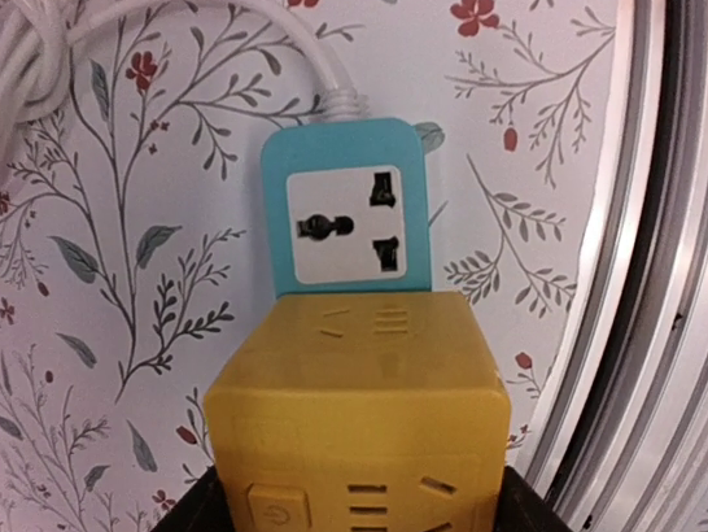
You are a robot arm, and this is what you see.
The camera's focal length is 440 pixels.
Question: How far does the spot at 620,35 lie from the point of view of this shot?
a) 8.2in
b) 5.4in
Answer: b) 5.4in

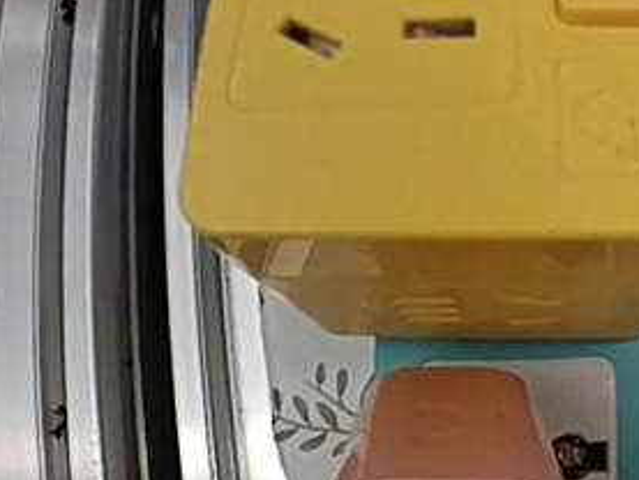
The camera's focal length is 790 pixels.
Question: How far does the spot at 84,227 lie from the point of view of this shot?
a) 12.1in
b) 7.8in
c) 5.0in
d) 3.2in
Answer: b) 7.8in

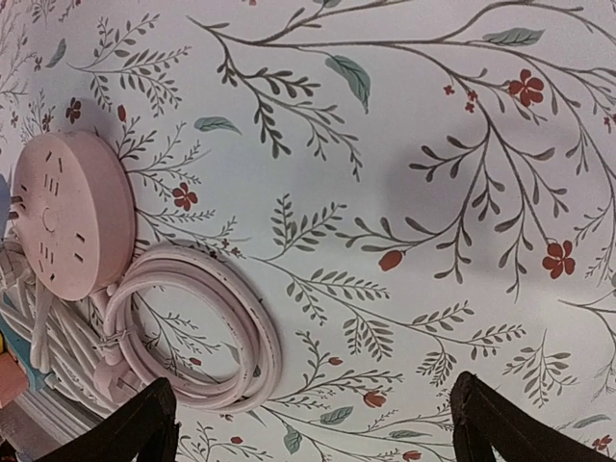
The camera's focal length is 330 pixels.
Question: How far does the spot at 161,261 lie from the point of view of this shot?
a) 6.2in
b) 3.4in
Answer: a) 6.2in

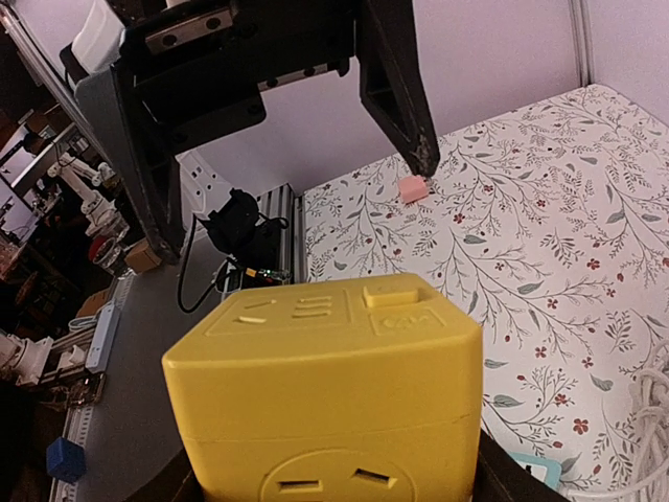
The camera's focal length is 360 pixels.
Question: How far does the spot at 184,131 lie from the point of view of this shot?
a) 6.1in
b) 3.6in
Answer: a) 6.1in

